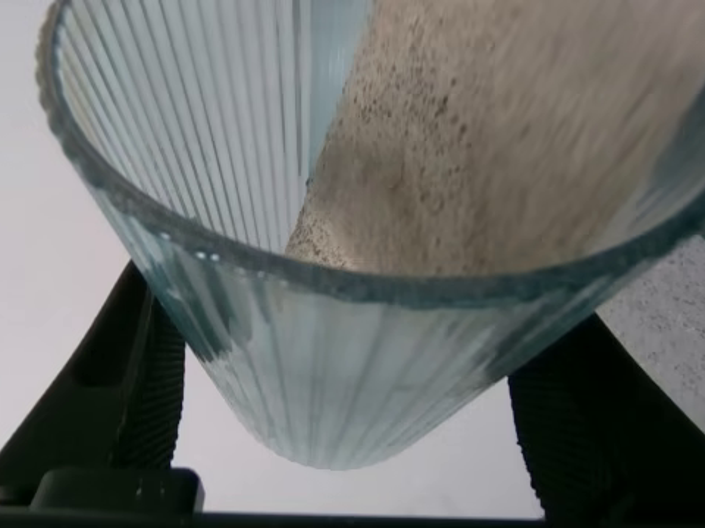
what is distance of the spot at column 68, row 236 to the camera 356 mm.
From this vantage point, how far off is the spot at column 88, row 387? 71 mm.
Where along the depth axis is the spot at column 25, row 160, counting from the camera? 322 mm.
